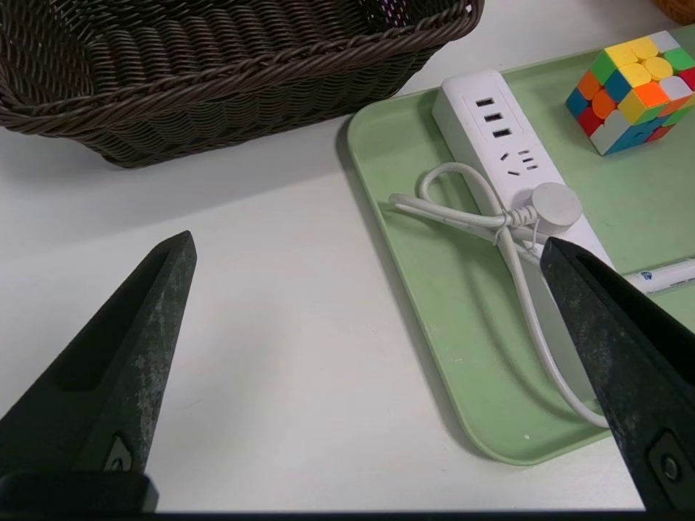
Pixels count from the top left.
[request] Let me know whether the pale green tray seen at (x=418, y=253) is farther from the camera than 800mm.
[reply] No.
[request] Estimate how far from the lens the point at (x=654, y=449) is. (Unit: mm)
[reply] 81mm.
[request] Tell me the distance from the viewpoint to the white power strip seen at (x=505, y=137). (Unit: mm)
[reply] 326mm.
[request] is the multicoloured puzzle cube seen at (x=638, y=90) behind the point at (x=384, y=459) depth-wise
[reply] Yes.
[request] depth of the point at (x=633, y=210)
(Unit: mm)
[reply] 343mm.
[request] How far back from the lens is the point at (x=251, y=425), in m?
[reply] 0.273m.
